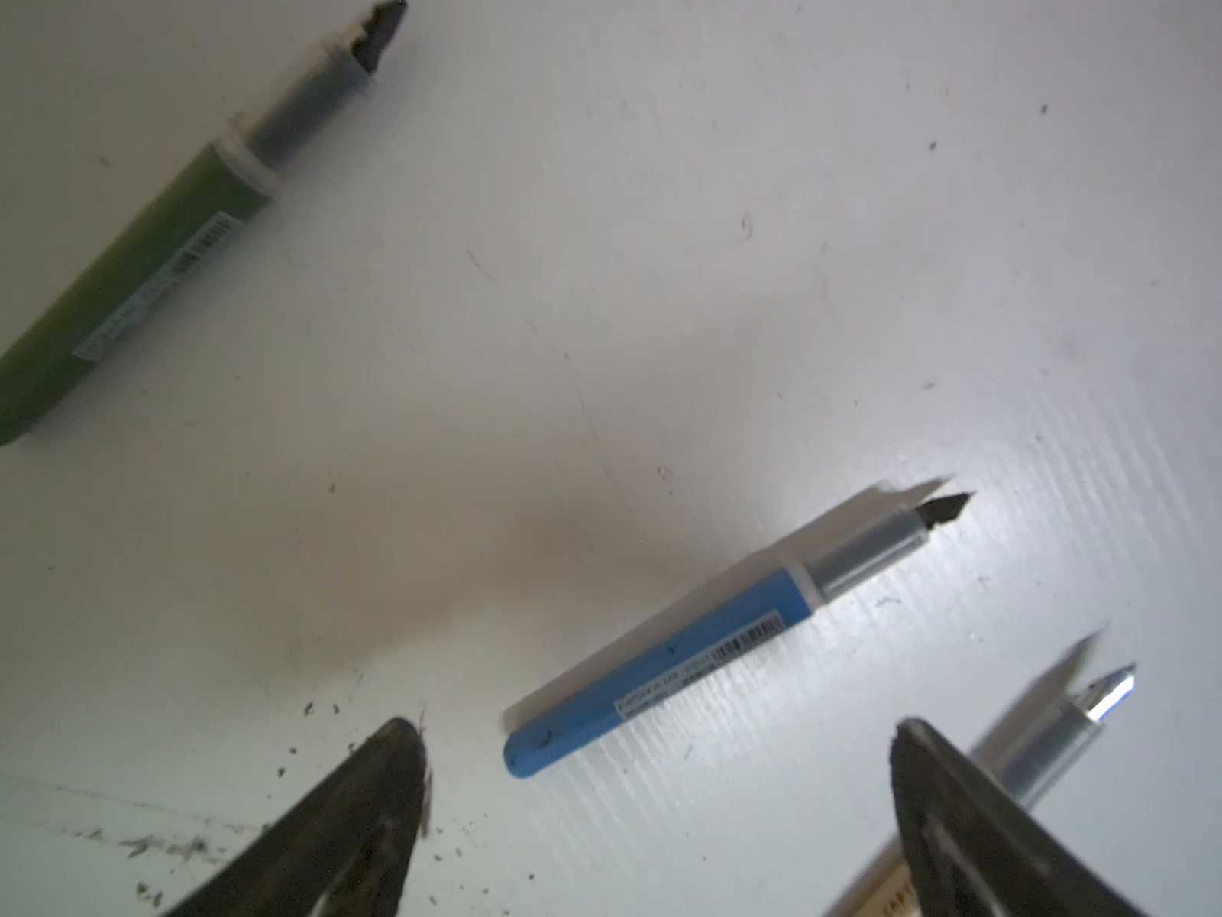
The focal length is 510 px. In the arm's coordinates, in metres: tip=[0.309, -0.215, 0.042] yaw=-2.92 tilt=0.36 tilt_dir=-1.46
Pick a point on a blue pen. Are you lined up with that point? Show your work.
Blue pen: at (722, 636)
Where the gripper would land: (651, 683)
Error right in the picture ≈ 0.017 m
Error up in the picture ≈ 0.010 m
Picture right, in the arm's axes = (cos(yaw), sin(yaw)) = (cos(-2.92), sin(-2.92)) = (-0.976, -0.220)
Picture up, in the arm's axes = (-sin(yaw), cos(yaw)) = (0.220, -0.976)
Move = error right · picture right + error up · picture up = 0.017 · (-0.976, -0.220) + 0.010 · (0.220, -0.976) = (-0.014, -0.013) m
Goal = tip + move = (0.309, -0.215) + (-0.014, -0.013) = (0.295, -0.228) m
Length of the move = √((-0.014)² + (-0.013)²) = 0.019 m
Lined up (within 0.02 m)? 0.019 < 0.02, so yes
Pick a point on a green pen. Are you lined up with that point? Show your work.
Green pen: at (118, 277)
Where the gripper would land: (651, 683)
Error right in the picture ≈ -0.104 m
Error up in the picture ≈ 0.083 m
Picture right, in the arm's axes = (cos(yaw), sin(yaw)) = (cos(-2.92), sin(-2.92)) = (-0.976, -0.220)
Picture up, in the arm's axes = (-sin(yaw), cos(yaw)) = (0.220, -0.976)
Move = error right · picture right + error up · picture up = -0.104 · (-0.976, -0.220) + 0.083 · (0.220, -0.976) = (0.120, -0.058) m
Goal = tip + move = (0.309, -0.215) + (0.120, -0.058) = (0.429, -0.273) m
Length of the move = √(0.120² + (-0.058)²) = 0.133 m
Lined up (within 0.02 m)? 0.133 ≥ 0.02, so no
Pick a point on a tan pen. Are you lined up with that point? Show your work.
Tan pen: at (1054, 738)
Where the gripper would land: (651, 683)
Error right in the picture ≈ 0.098 m
Error up in the picture ≈ -0.017 m
Picture right, in the arm's axes = (cos(yaw), sin(yaw)) = (cos(-2.92), sin(-2.92)) = (-0.976, -0.220)
Picture up, in the arm's axes = (-sin(yaw), cos(yaw)) = (0.220, -0.976)
Move = error right · picture right + error up · picture up = 0.098 · (-0.976, -0.220) + (-0.017) · (0.220, -0.976) = (-0.099, -0.005) m
Goal = tip + move = (0.309, -0.215) + (-0.099, -0.005) = (0.210, -0.220) m
Length of the move = √((-0.099)² + (-0.005)²) = 0.099 m
Lined up (within 0.02 m)? 0.099 ≥ 0.02, so no
